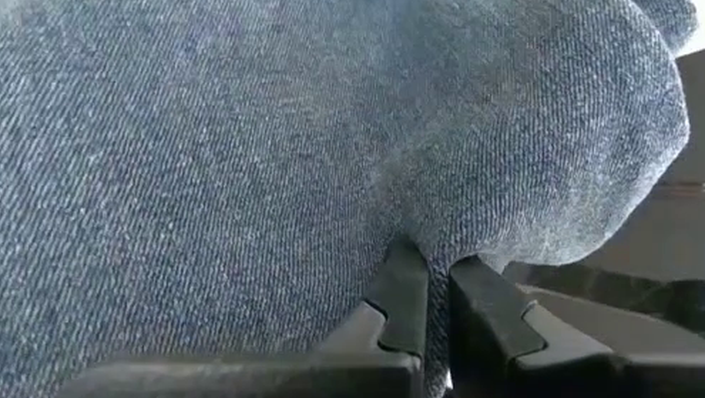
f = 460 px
**Question:** Which has the larger distance to the camera, point (502, 337) or point (459, 207)?
**Answer:** point (459, 207)

**Question:** Find the depth of point (483, 345). Measure in mm. No need to be exact. Just the number.
**Answer:** 66

**Question:** Checking: how far is point (452, 220) from my camera right now, in mm? No need to be exact. Just the number.
**Answer:** 95

**Question:** Guess how far point (550, 177) is from the lens. Measure in mm. No need to be exact. Just the number.
**Answer:** 95

**Question:** depth of point (388, 248)
Measure in mm. No need to be exact. Just the number.
**Answer:** 104

**Question:** i need the depth for point (590, 69)
Measure in mm. No need to be exact. Just the number.
**Answer:** 93

